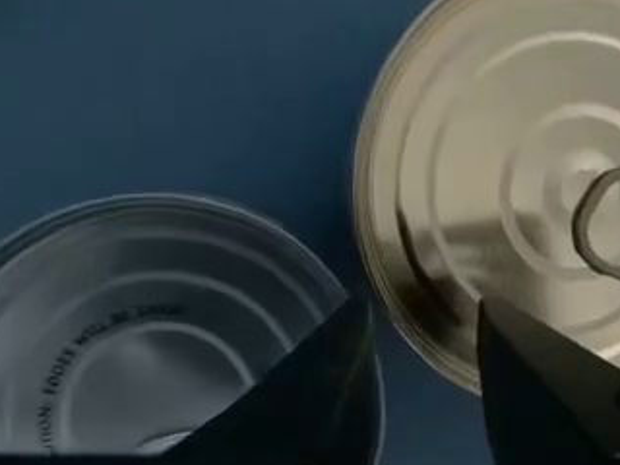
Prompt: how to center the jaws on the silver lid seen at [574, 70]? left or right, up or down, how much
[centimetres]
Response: right 2.9, up 3.8

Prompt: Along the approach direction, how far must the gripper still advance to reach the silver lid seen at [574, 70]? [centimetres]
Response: 2.6

